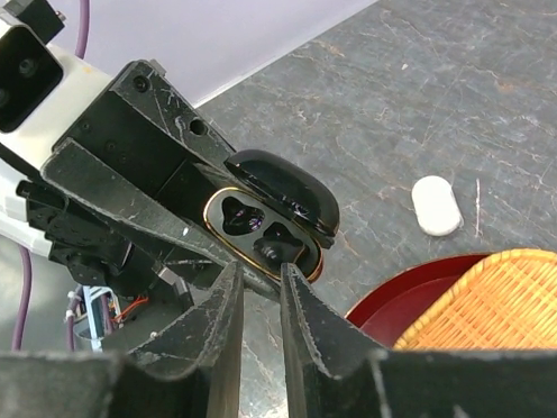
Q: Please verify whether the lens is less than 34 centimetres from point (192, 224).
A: yes
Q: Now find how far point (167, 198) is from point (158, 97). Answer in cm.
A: 5.4 centimetres
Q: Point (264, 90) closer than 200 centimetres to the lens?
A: yes
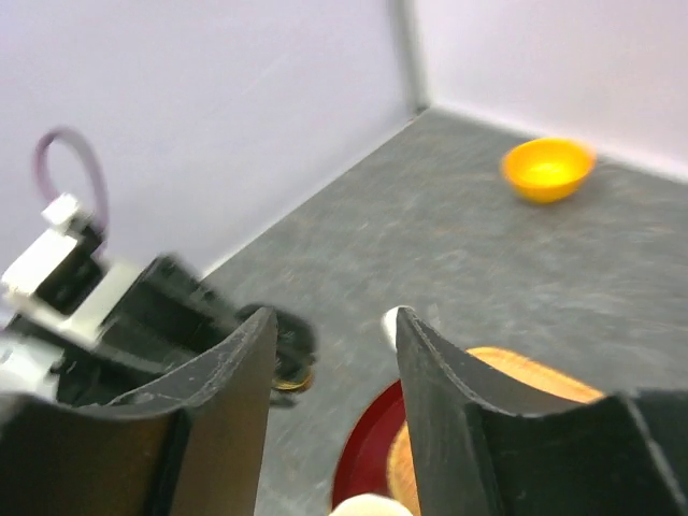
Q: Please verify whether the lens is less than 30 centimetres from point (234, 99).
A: no
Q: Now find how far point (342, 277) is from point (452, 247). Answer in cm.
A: 17.0 centimetres
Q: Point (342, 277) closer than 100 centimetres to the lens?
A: yes
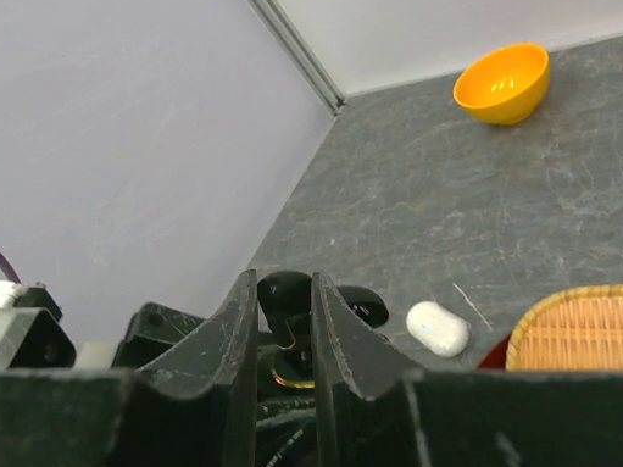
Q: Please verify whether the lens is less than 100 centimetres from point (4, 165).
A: yes
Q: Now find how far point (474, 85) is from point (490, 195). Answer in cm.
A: 16.3 centimetres
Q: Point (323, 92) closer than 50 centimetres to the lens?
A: no
